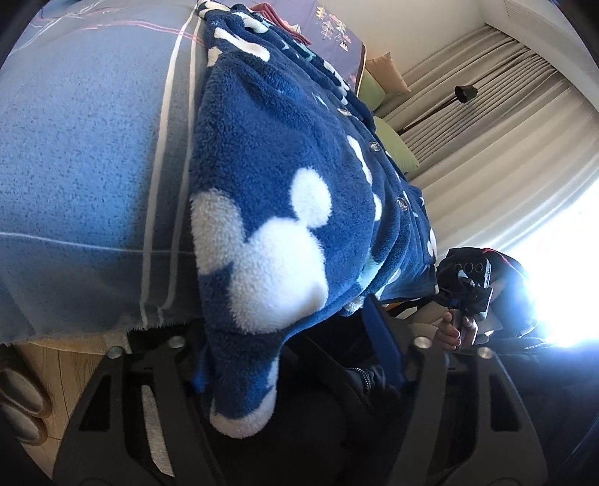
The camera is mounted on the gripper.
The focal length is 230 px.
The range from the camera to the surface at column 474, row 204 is 110.9cm.
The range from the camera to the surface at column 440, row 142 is 125.6cm.
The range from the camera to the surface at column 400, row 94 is 149.3cm.
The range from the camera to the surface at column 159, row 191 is 7.7cm.
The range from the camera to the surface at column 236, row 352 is 7.1cm.
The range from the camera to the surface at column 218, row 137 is 7.3cm.
